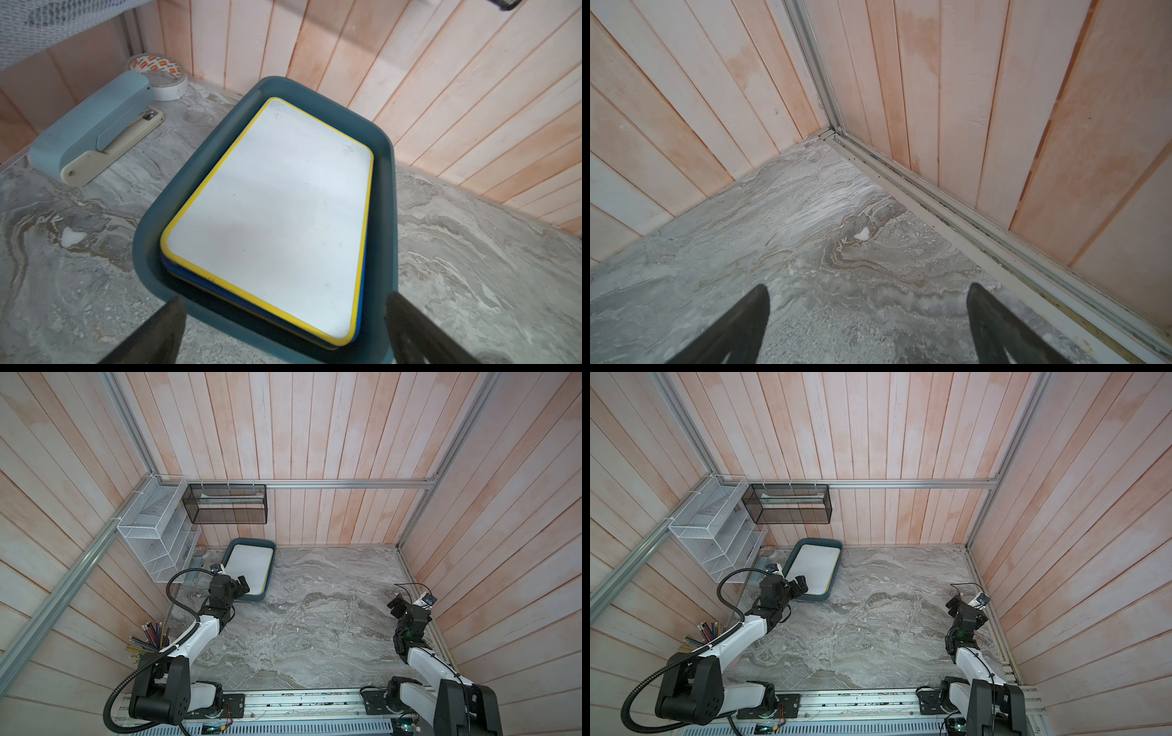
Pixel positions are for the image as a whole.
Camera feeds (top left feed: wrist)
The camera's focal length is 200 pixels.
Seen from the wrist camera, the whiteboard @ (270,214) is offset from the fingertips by 0.018 m to the left.
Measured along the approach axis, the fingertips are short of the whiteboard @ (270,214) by 0.140 m.
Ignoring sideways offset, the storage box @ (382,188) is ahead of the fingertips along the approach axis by 0.205 m.
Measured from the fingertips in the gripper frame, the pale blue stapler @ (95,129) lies 0.215 m to the left, 0.038 m up and 0.170 m forward.
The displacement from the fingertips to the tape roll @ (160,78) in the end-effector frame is 0.214 m to the left, 0.085 m up and 0.329 m forward.
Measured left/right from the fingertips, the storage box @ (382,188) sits 0.143 m to the right.
